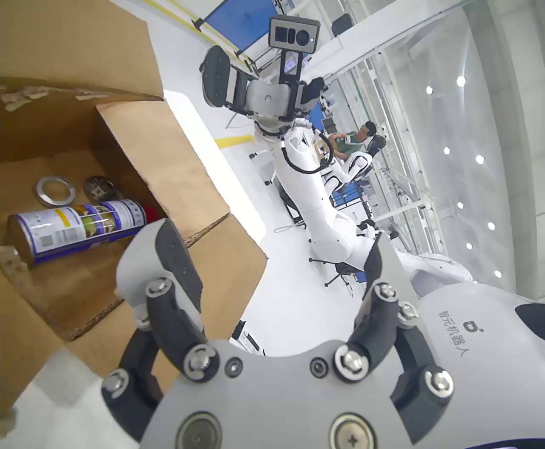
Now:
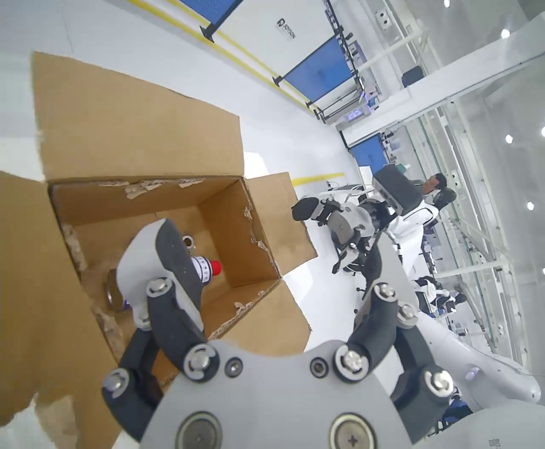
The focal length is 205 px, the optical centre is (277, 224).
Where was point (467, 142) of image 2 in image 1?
[393, 93]
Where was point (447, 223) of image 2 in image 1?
[379, 173]
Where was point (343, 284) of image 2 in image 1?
[295, 237]
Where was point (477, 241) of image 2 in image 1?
[404, 185]
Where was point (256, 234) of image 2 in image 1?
[193, 169]
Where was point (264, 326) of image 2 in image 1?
[216, 255]
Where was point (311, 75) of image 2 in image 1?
[237, 18]
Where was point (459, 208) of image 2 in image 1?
[388, 158]
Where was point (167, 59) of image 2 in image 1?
out of view
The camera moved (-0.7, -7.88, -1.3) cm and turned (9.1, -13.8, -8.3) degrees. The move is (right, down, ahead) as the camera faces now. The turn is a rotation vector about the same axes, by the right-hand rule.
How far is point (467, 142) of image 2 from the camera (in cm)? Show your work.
In image 1: (393, 93)
Lens distortion: too large to triangulate
Depth by eye ~ 598.9 cm
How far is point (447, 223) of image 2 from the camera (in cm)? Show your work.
In image 1: (379, 173)
Lens distortion: too large to triangulate
Depth by eye ~ 663.7 cm
